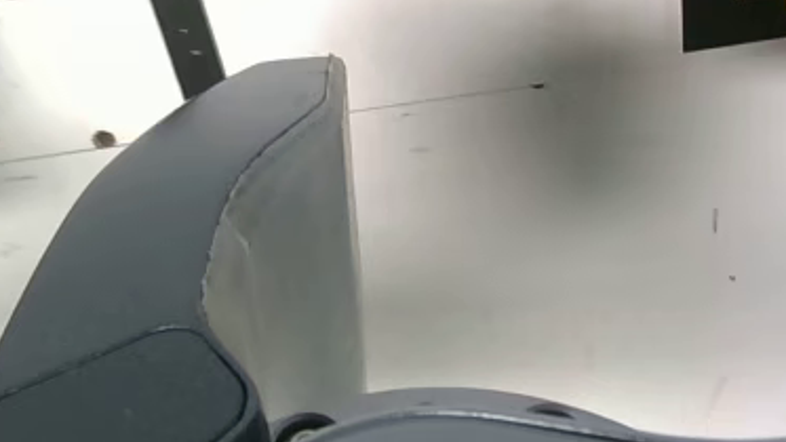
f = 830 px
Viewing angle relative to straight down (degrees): 34
